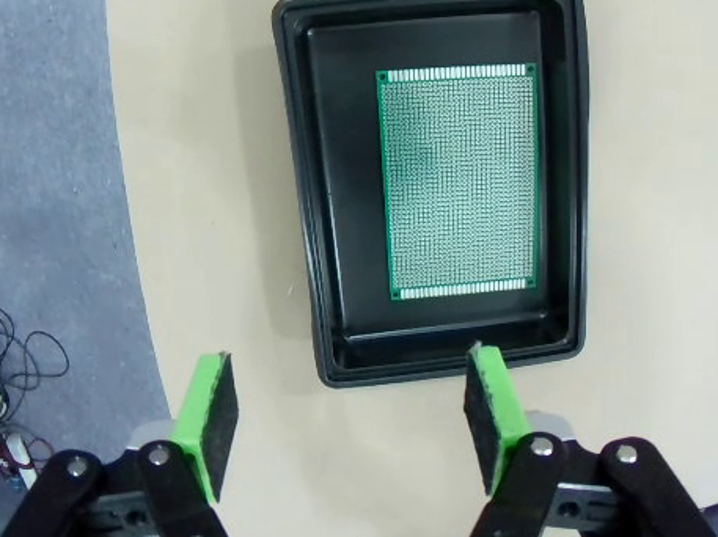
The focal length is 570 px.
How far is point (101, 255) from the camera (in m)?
1.21
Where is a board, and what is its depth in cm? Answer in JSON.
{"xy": [459, 182], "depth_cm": 28.1}
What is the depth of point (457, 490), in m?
0.34
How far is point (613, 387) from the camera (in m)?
0.32
